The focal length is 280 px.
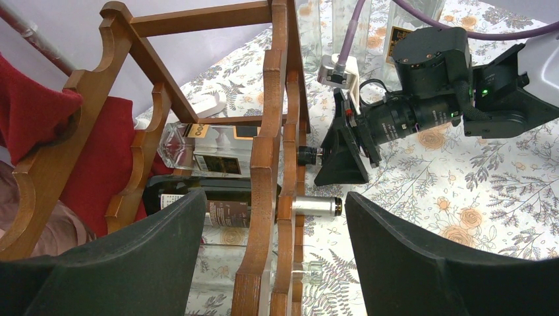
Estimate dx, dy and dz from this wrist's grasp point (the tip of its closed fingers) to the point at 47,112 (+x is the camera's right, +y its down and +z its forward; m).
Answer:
(-0.173, -0.055, 0.062)

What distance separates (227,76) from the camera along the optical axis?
2.094 ft

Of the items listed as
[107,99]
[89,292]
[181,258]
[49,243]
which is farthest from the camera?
[107,99]

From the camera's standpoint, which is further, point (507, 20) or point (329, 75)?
point (507, 20)

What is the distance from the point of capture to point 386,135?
0.365 m

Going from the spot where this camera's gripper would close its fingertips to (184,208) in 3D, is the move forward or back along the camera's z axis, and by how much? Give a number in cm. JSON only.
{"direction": "back", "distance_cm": 3.5}

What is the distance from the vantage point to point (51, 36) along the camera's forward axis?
44.1 centimetres

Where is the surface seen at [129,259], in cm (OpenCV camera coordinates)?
(-3.9, 2.5, 7.2)

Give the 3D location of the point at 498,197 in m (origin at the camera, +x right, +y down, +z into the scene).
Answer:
(0.318, 0.054, 0.409)

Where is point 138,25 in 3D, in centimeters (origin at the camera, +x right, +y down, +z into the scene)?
(-17.5, -16.7, 34.6)

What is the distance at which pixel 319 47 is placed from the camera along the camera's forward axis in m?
0.580

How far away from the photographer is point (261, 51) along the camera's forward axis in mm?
659

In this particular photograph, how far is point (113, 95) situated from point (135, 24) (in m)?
0.265

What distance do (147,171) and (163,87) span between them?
13.2 cm

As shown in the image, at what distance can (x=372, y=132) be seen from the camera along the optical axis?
14.38 inches

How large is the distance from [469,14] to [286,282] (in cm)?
68.3

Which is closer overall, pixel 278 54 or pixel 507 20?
pixel 278 54

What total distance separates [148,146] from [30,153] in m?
0.154

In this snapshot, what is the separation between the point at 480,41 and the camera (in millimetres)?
572

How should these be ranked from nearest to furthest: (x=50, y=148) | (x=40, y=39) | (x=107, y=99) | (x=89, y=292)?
(x=89, y=292)
(x=50, y=148)
(x=107, y=99)
(x=40, y=39)

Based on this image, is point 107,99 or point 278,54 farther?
point 107,99

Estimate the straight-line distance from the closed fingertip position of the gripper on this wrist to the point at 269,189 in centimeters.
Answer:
5.1

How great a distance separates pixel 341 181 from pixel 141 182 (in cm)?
27.5

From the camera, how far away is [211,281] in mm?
414

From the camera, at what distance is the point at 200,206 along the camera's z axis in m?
0.137

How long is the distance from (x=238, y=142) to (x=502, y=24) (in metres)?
0.595

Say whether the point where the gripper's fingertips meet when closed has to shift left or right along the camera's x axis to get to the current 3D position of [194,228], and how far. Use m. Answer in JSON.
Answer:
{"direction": "left", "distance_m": 0.037}
